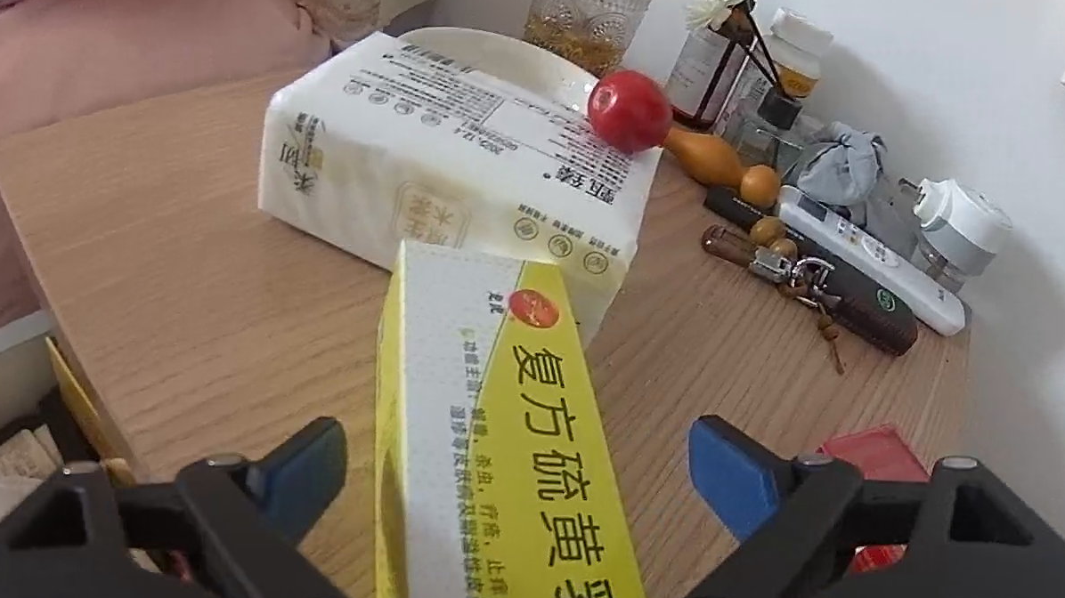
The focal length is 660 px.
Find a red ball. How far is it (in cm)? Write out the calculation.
Pixel: (630, 111)
Endpoints: (613, 72), (645, 151)
Span in the image = sqrt((645 - 613)^2 + (151 - 72)^2) = 85 px
Physical span: about 3.1 cm
Distance = focal length * physical span / span in the image = 660 * 3.1 / 85 = 24.1 cm
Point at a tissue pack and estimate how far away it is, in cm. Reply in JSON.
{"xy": [444, 172], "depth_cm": 20.8}
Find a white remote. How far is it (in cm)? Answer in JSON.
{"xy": [873, 261], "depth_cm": 34.8}
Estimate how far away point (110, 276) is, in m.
0.20
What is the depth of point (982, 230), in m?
0.34
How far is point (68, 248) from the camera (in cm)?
19.7
